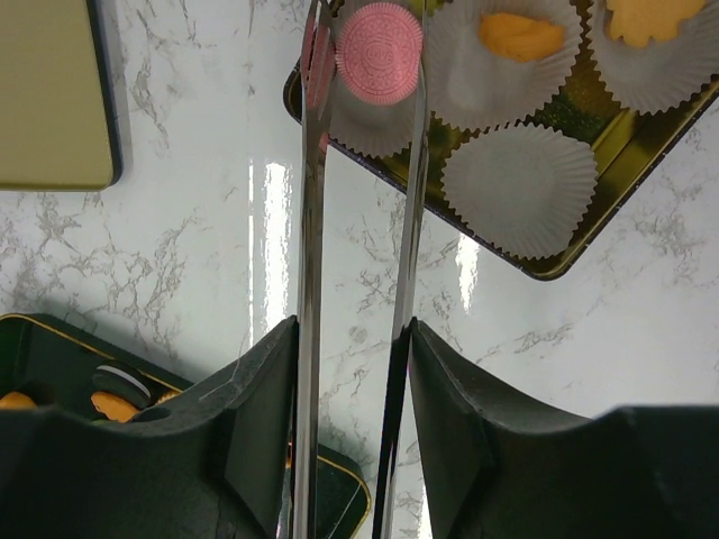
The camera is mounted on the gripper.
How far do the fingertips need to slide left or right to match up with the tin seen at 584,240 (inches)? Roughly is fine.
About 5 inches right, I think.
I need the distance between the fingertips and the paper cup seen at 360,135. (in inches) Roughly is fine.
Distance is 5 inches.
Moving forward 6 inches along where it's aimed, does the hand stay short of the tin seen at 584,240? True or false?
False
